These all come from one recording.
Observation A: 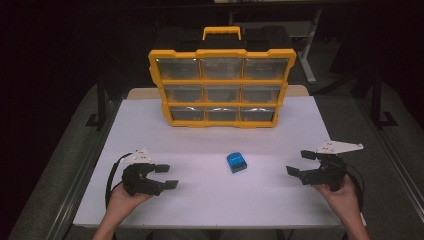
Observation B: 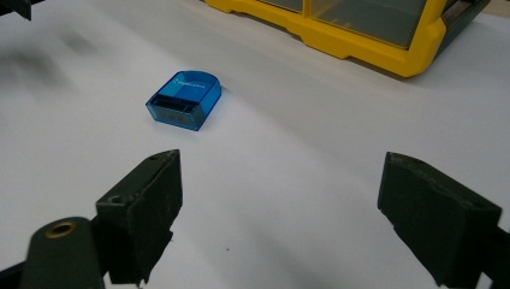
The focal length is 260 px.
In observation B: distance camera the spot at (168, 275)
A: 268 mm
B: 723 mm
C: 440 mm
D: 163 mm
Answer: D
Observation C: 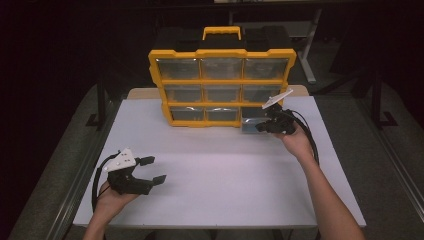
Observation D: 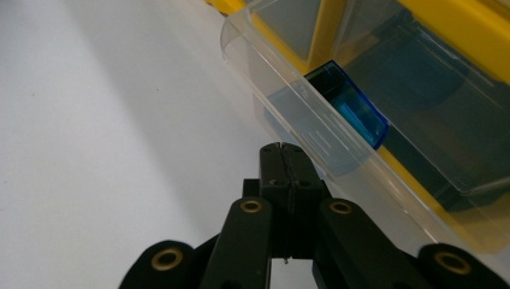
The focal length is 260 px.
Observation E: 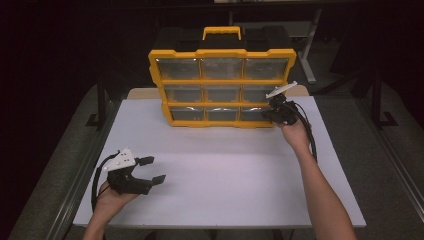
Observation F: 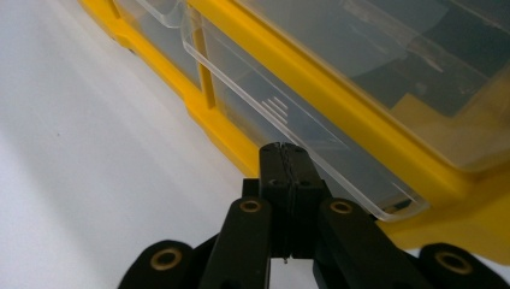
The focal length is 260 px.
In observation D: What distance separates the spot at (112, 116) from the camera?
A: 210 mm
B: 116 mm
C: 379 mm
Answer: A
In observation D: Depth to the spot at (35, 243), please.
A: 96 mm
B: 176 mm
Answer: B
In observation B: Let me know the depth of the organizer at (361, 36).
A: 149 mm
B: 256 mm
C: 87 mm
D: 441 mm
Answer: B
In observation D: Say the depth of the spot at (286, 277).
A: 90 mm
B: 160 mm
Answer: B
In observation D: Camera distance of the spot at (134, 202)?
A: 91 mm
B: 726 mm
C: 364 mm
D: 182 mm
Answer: D
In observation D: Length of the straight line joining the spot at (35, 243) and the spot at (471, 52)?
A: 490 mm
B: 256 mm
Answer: B
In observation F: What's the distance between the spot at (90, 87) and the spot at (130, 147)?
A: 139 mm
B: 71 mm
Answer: B
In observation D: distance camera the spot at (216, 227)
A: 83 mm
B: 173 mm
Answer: B
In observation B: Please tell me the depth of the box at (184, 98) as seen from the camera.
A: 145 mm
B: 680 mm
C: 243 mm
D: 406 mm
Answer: C
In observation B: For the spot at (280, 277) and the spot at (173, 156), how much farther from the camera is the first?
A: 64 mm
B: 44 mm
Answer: A
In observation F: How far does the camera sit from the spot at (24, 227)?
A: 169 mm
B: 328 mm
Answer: A
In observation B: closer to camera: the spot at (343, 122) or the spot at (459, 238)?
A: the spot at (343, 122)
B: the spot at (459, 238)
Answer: B
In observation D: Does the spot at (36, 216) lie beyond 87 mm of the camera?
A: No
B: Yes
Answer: B
